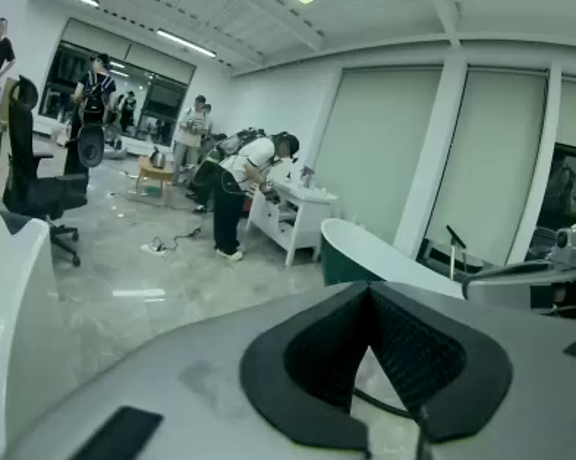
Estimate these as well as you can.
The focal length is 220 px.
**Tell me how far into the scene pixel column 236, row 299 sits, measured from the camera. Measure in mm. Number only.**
1782

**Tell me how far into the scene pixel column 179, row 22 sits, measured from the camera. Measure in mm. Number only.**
2983

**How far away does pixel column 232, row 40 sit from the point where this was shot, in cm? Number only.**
332.2

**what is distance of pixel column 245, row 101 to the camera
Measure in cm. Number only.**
442.2

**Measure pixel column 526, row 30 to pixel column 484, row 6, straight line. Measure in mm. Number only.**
421

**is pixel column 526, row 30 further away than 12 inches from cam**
Yes.

